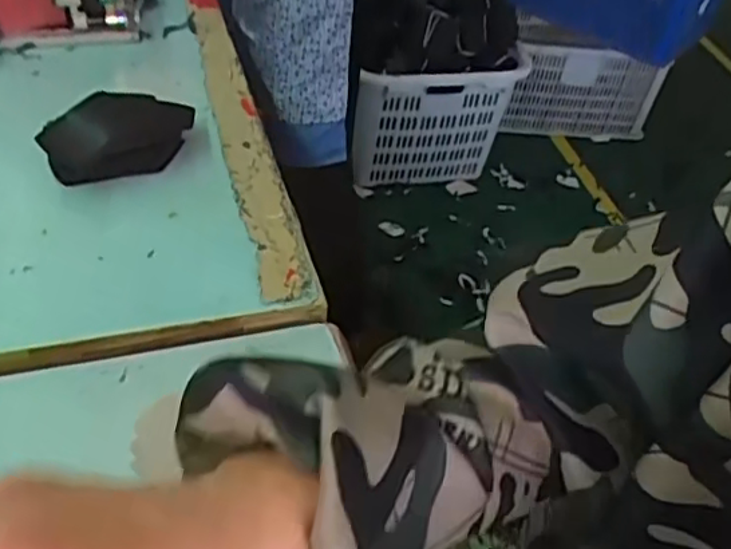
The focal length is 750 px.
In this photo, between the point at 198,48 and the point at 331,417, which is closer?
the point at 331,417

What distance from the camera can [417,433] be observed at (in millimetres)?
265

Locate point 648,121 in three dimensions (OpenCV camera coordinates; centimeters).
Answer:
(104.2, -56.4, 275.1)

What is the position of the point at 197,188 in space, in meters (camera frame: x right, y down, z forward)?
(-0.182, -0.093, 0.808)

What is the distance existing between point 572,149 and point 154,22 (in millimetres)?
1889

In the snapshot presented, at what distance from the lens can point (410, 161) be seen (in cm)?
215.2

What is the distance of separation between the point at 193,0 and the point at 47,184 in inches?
20.88

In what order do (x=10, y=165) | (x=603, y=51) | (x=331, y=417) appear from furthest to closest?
(x=603, y=51) → (x=10, y=165) → (x=331, y=417)

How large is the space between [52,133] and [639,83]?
7.318 feet

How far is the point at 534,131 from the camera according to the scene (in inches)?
102.08

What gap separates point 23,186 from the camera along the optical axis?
78.7 cm

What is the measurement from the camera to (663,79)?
2.64 meters

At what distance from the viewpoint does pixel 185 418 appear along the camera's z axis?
273 millimetres

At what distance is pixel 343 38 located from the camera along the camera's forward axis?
118.1cm

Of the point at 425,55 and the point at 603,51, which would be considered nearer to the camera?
the point at 425,55

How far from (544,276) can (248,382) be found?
5.77 inches

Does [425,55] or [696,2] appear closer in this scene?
[425,55]

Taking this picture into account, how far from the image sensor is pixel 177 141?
852 mm

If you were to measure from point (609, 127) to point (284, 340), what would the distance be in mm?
2244

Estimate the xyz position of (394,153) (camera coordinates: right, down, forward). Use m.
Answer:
(0.081, -0.342, 2.107)

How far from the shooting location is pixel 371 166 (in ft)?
7.01

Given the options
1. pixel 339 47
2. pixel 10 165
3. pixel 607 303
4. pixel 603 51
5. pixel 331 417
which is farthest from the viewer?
pixel 603 51

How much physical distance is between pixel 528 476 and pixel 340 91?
980 millimetres
